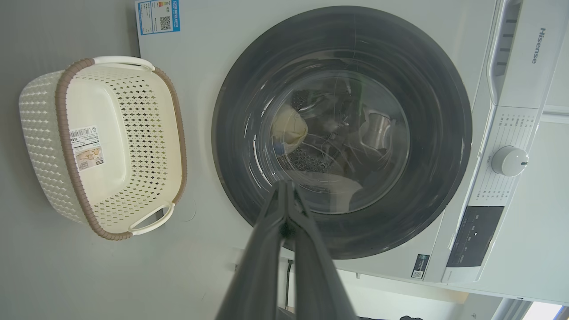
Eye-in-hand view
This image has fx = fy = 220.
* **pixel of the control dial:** (509, 161)
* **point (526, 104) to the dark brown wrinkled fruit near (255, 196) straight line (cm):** Not visible
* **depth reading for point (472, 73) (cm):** 35
